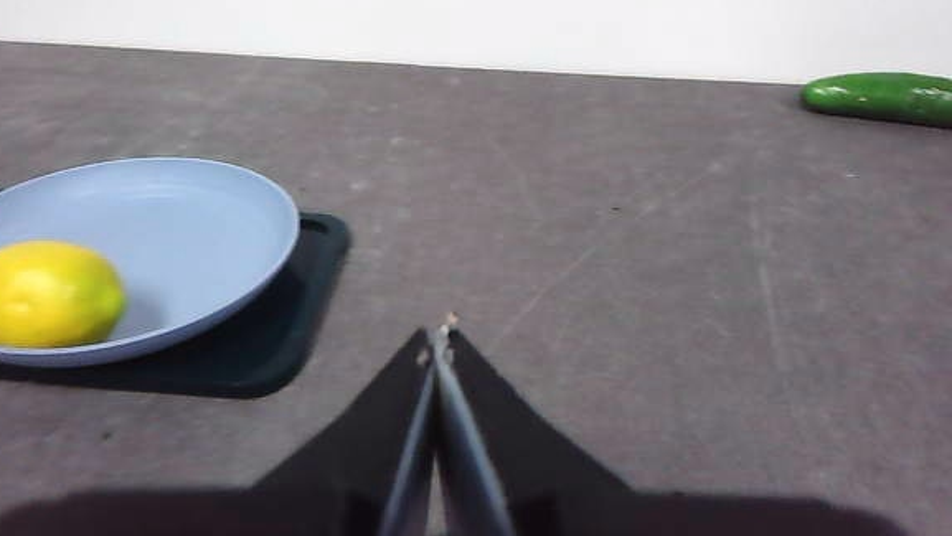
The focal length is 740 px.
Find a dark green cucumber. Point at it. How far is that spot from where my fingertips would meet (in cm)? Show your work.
Where the fingertips would meet: pixel (443, 382), depth ~ 12.3 cm
Dark green cucumber: pixel (880, 96), depth ~ 67.7 cm
Forward = object depth - fingertip depth = 67.7 - 12.3 = 55.4 cm
Right of the fingertips ~ 40.0 cm
Down from the fingertips ~ -12.7 cm
Total distance = sqrt(forward**2 + right**2 + down**2) = sqrt(55.4**2 + 40.0**2 + (-12.7)**2) = 69.5 cm
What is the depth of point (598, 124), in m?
0.668
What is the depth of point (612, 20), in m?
0.763
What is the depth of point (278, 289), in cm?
42.5
